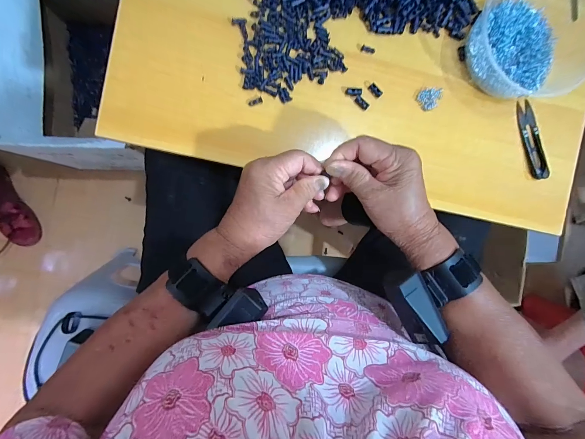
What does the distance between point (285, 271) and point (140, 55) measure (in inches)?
13.25

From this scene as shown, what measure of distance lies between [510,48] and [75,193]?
0.990 m

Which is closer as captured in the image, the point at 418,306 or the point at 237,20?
the point at 418,306

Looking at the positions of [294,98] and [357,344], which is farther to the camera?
[294,98]

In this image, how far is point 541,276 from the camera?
96.9cm

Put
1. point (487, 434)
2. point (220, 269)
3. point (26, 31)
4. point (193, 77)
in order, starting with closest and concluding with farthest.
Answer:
point (487, 434) → point (220, 269) → point (193, 77) → point (26, 31)

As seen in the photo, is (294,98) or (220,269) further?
(294,98)

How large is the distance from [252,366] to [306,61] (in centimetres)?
32.2

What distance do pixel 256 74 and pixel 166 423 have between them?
1.093ft

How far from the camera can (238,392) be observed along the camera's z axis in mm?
177

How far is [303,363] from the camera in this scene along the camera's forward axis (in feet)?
0.708

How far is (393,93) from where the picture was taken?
346 mm

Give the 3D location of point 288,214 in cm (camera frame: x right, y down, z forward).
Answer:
(-0.3, -0.5, 27.2)

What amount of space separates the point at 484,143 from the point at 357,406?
356mm

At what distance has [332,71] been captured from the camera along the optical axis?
33.6 cm

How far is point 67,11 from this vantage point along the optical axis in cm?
70.0

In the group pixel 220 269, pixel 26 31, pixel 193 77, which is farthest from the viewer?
pixel 26 31

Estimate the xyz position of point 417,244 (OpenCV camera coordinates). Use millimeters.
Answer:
(118, 23, 265)

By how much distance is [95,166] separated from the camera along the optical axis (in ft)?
2.195

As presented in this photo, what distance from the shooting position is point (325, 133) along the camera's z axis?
351 millimetres

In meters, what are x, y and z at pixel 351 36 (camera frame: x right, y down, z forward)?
(0.071, -0.220, 0.338)

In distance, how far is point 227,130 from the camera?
332 mm

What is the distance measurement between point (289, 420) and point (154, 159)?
0.331 m
